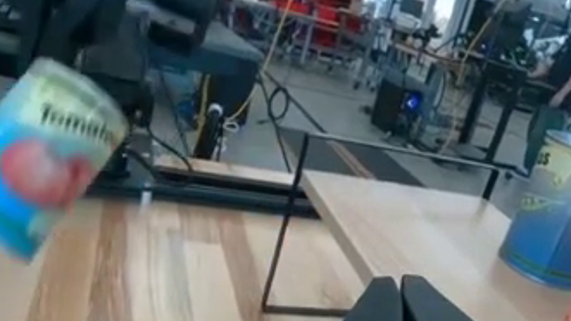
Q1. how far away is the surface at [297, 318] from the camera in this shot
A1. 543 millimetres.

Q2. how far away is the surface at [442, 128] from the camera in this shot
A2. 4448 millimetres.

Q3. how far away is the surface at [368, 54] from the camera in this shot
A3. 4631 millimetres.

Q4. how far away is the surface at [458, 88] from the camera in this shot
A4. 4447 millimetres.

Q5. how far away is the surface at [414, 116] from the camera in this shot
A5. 4430 millimetres.

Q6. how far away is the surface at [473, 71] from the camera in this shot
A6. 4440 millimetres.

